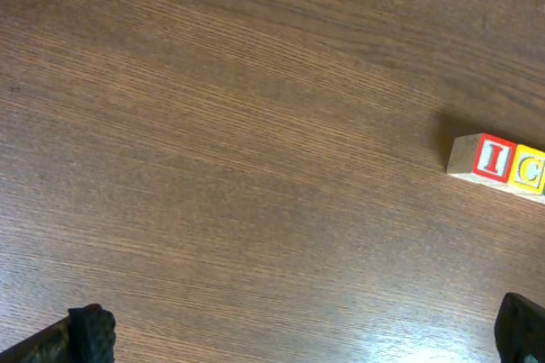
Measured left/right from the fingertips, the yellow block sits 0.17 m right.
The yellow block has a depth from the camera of 0.26 m.
